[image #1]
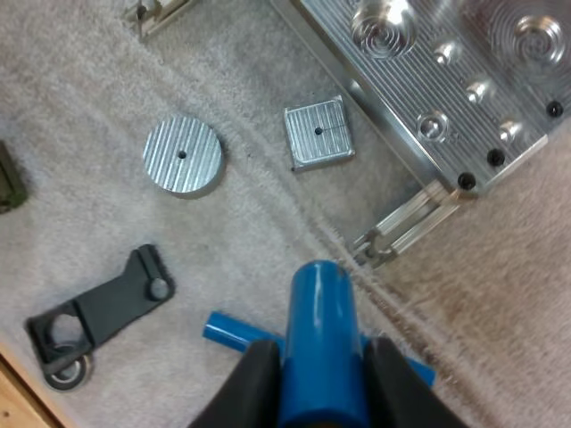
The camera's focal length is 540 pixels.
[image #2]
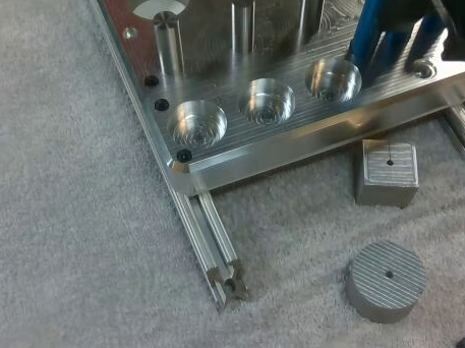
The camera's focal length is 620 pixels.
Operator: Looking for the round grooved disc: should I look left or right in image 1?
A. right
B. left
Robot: B
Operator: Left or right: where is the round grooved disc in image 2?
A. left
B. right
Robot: B
